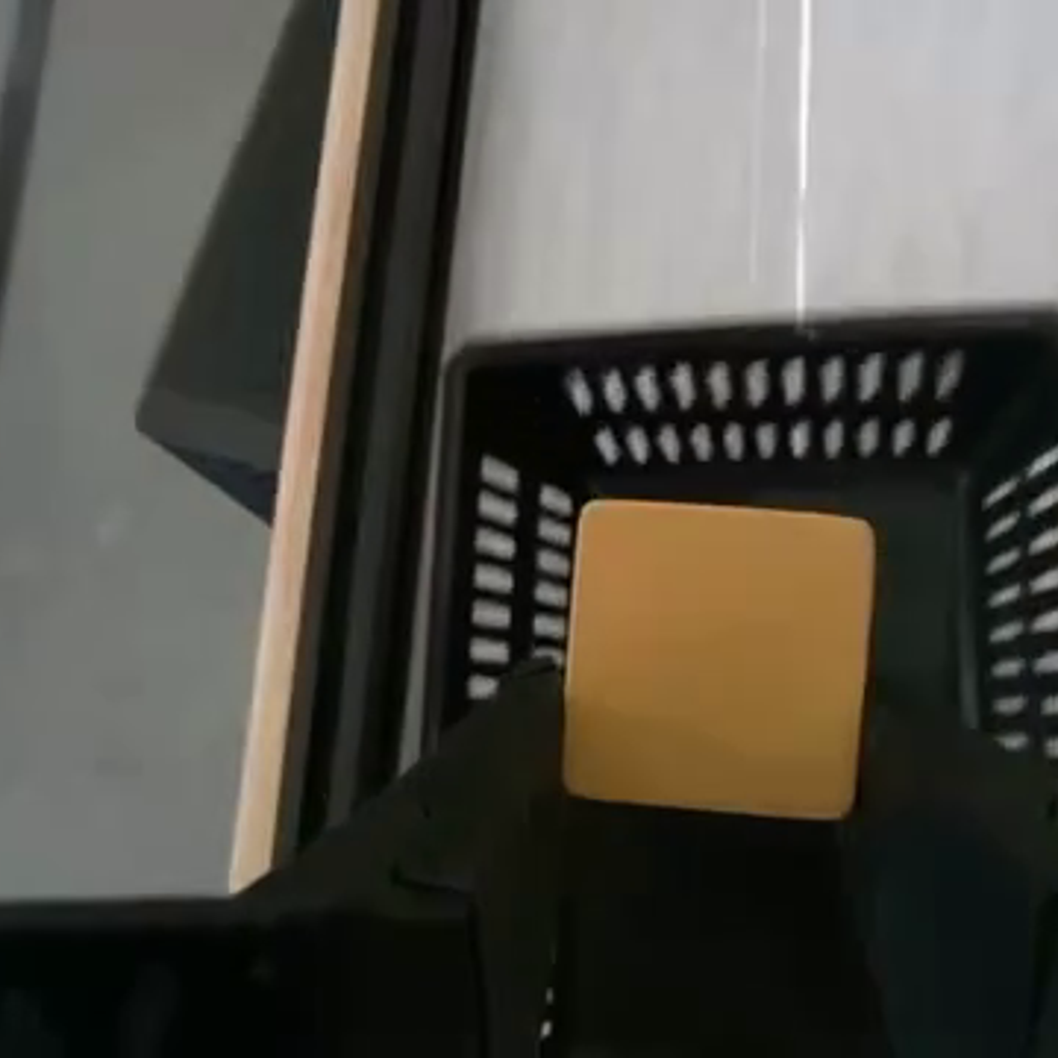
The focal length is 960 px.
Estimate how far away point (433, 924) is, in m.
0.05
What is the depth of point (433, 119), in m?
0.22
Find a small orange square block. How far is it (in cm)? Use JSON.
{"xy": [718, 589], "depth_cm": 9.7}
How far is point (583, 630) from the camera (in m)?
0.10
